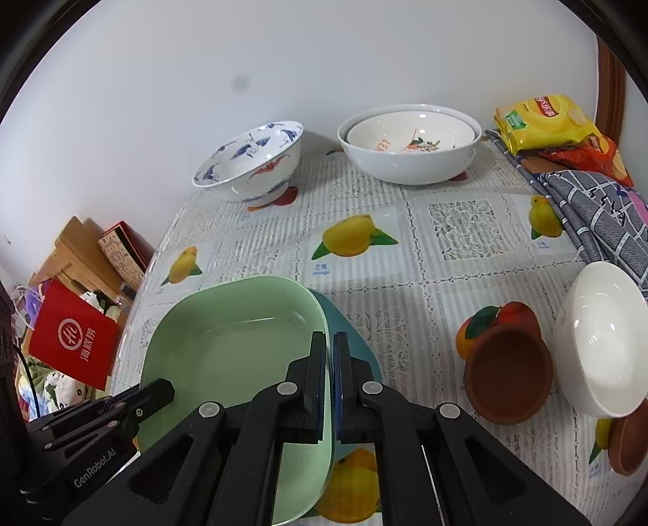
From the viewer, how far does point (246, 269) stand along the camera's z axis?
27.9cm

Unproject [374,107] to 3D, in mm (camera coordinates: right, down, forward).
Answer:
(75, -281, 342)

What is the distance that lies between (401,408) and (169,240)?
450 millimetres

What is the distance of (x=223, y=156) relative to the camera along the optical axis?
0.363 metres

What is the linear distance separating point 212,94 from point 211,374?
1.419ft

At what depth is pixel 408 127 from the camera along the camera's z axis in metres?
0.333

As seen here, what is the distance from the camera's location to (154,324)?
269 mm

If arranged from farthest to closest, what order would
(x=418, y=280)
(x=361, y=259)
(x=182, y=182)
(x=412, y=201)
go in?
(x=182, y=182) > (x=412, y=201) > (x=361, y=259) > (x=418, y=280)

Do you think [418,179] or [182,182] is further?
[182,182]

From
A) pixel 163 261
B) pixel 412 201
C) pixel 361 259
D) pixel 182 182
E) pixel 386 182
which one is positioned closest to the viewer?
pixel 361 259

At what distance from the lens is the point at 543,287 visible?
0.170 m

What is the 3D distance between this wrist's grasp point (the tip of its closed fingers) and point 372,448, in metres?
0.092

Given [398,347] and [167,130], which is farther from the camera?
[167,130]

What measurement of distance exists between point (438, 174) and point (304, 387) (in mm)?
262

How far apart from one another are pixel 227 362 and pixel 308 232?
172mm

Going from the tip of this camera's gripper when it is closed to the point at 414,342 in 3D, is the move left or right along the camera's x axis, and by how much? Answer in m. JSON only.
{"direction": "right", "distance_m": 0.066}

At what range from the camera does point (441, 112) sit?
11.64 inches

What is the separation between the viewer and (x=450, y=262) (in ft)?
0.705

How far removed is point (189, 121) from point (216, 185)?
23.3 cm

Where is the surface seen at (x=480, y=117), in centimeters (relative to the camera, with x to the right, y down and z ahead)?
(27.2, -28.6, 31.9)

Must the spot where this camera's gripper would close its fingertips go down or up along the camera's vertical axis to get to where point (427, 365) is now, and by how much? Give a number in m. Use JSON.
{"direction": "down", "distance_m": 0.031}

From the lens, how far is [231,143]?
1.193 ft

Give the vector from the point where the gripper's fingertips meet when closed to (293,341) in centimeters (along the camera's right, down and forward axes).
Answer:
(-2.7, 1.0, 4.3)

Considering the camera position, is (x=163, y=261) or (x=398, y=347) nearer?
(x=398, y=347)

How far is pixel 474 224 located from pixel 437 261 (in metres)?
0.070

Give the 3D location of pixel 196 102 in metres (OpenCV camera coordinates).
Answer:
(-0.238, -0.312, 0.320)

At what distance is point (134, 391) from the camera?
114 mm
